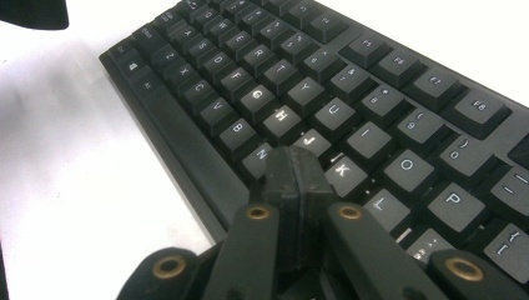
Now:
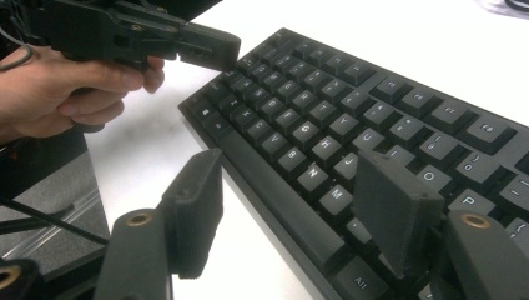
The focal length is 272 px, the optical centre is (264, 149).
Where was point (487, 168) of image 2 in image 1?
[477, 157]
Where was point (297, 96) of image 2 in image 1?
[250, 52]
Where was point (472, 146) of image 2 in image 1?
[460, 128]
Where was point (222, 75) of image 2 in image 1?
[158, 20]
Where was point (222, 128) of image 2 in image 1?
[153, 88]
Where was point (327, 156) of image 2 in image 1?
[282, 133]
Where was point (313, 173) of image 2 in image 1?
[263, 154]
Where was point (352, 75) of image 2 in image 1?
[320, 29]
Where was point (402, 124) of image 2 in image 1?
[377, 95]
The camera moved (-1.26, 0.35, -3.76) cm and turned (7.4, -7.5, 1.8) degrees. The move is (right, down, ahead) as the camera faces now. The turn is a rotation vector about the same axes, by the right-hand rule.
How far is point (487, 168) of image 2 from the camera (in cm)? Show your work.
Same point in image 1: (477, 157)
Lens distortion: small
Without the rotation = (477, 157) rotated by (-7.4, 7.5, -1.8) degrees = (545, 188)
Parallax in x = 545 - 487 = 58 px
Pixels from centre = 545 - 264 = 281 px
Depth = (focal length · move right - pixels from centre · move ahead) / parallax = (272 · (-1.26) - 281 · (-3.76)) / 58 = (-342.72 - (-1056.56)) / 58 = 713.84 / 58 = 12.3 cm
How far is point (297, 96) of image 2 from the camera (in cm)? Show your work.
Same point in image 1: (250, 52)
Lens distortion: small
Without the rotation = (250, 52) rotated by (-7.4, 7.5, -1.8) degrees = (283, 90)
Parallax in x = 283 - 297 = -14 px
Pixels from centre = 283 - 264 = 19 px
Depth = (focal length · move right - pixels from centre · move ahead) / parallax = (272 · (-1.26) - 19 · (-3.76)) / (-14) = (-342.72 - (-71.44)) / (-14) = -271.28 / (-14) = 19.4 cm
